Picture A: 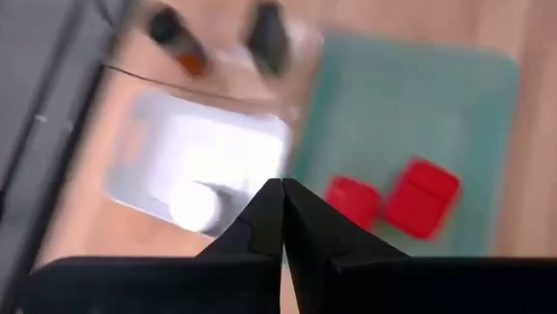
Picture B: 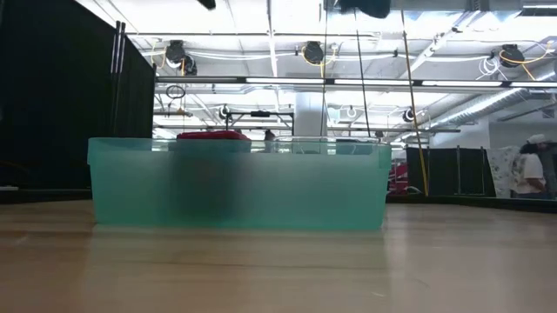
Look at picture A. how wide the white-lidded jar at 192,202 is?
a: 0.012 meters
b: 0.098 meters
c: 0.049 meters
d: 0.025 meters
c

